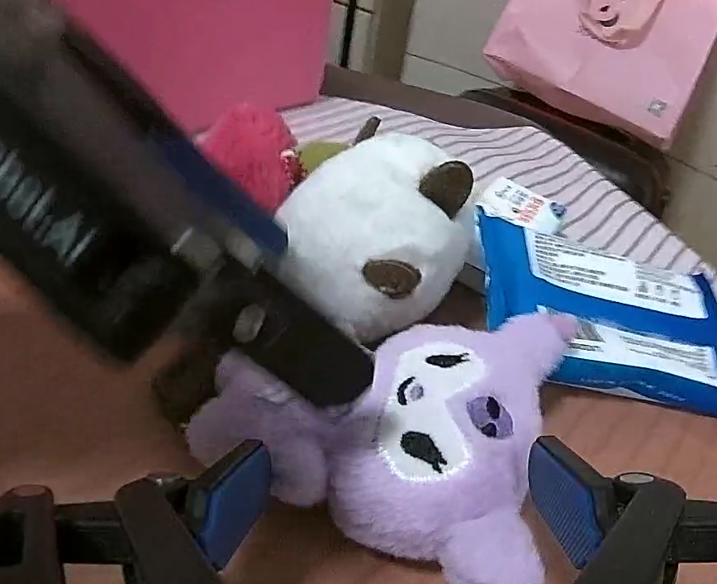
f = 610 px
**Question:** How far is the spot at pixel (264, 413) from me, looking through this camera (inches)? No need to be exact. Leave out the unit.
**Answer:** 6

**Question:** What's nearer the camera in this picture, the spot at pixel (548, 87) or the spot at pixel (140, 281)?
**Answer:** spot at pixel (140, 281)

**Question:** What is the depth value of the spot at pixel (507, 98) (inches)? No need to be exact. Leave out the unit.
**Answer:** 36

**Question:** camera to the spot at pixel (85, 301) distance pls
Give it in inches. No need to be exact. Leave out the unit.
**Answer:** 3

